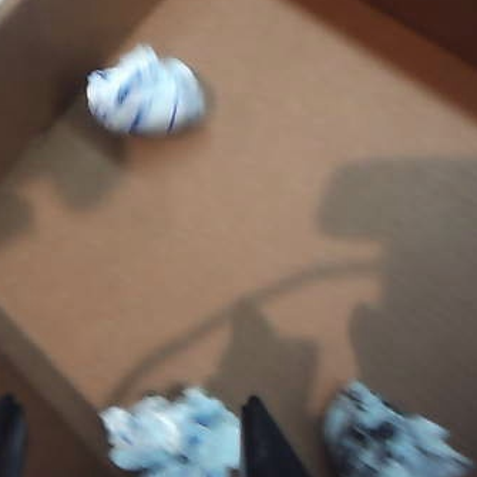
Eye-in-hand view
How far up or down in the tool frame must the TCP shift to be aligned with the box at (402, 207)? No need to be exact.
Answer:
Move 4 cm down.
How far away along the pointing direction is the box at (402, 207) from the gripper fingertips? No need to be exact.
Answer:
That'd be 12 cm.
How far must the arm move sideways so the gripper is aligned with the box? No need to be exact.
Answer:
Roughly 8 cm right.
